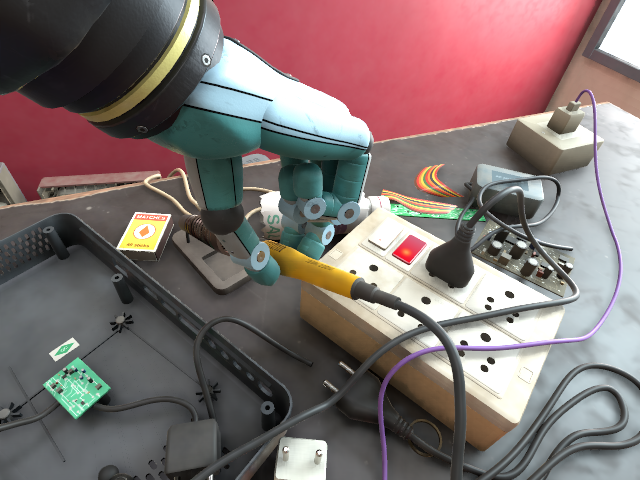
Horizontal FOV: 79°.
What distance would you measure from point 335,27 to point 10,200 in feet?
3.54

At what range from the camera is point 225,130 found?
13.5 centimetres

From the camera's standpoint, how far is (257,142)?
147 millimetres

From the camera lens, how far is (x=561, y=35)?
5.347ft

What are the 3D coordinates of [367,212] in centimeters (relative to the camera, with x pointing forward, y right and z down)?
(38.7, 4.7, -2.7)

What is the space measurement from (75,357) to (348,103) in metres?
1.33

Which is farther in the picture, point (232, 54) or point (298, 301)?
point (298, 301)

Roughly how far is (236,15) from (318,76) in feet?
1.09

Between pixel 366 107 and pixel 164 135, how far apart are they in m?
1.46

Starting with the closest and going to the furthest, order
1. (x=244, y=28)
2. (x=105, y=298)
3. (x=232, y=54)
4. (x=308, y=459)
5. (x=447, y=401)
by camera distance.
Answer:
(x=232, y=54) → (x=308, y=459) → (x=447, y=401) → (x=105, y=298) → (x=244, y=28)

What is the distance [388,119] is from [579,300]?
132.8 cm

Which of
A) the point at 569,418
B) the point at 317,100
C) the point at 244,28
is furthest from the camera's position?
the point at 244,28

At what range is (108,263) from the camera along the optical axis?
347 millimetres

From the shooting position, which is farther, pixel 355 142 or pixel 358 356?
pixel 358 356

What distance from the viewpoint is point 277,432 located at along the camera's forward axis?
0.23 meters

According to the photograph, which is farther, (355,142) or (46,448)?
(46,448)

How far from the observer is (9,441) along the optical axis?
0.25 metres

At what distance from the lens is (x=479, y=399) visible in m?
0.24

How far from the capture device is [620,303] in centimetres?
36.7

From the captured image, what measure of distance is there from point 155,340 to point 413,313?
212 millimetres

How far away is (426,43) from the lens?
1402mm

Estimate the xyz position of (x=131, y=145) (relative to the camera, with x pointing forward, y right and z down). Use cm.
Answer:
(123.6, -59.9, -30.0)

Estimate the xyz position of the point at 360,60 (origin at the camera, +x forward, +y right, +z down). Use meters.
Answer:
(1.345, 0.140, -0.621)
